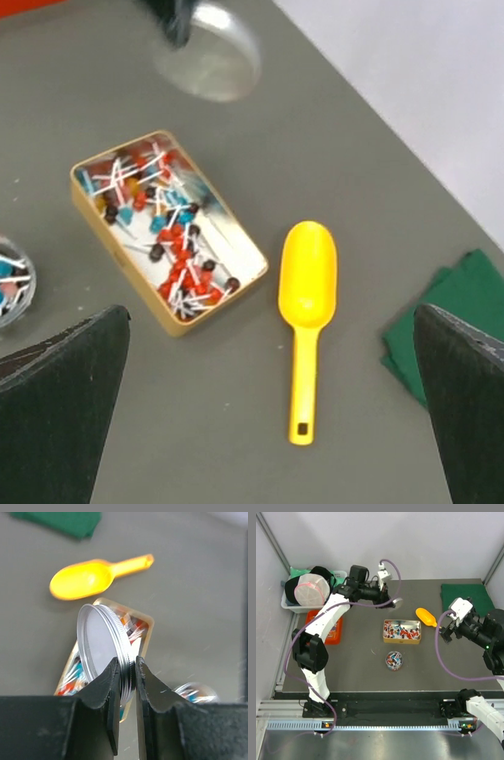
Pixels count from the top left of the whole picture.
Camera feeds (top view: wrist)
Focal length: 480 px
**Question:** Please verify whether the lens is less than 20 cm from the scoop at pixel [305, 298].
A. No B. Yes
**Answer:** A. No

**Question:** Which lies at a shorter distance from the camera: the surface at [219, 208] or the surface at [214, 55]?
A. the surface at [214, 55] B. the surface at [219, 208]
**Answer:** A. the surface at [214, 55]

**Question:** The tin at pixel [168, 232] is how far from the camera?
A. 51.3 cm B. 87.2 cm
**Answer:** A. 51.3 cm

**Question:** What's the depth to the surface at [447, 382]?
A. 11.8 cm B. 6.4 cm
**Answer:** A. 11.8 cm

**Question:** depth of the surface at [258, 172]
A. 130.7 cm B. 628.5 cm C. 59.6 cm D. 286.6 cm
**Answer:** C. 59.6 cm

